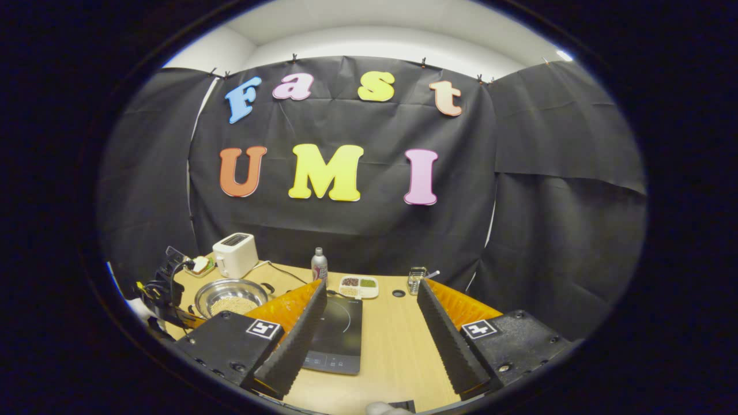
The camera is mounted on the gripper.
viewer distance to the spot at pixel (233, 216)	0.840 m
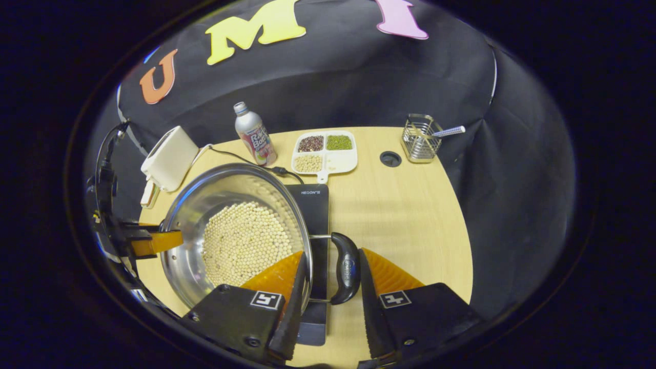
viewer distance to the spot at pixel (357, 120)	0.562 m
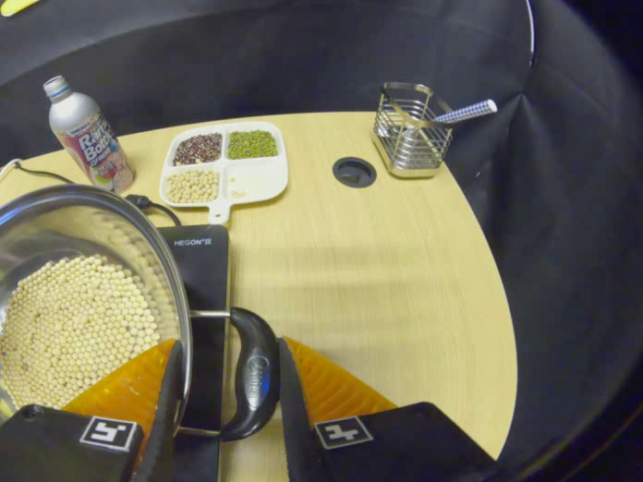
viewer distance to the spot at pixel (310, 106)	0.540 m
